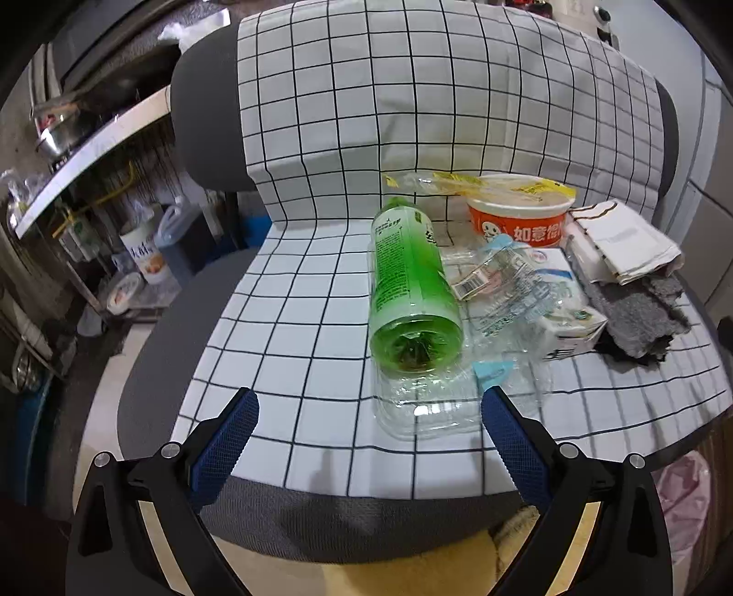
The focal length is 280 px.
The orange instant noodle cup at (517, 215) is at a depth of 244 millimetres.
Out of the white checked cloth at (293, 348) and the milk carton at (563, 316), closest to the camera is the milk carton.
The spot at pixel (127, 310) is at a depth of 868 millimetres.
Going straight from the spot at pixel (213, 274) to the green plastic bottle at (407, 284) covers 281 millimetres.
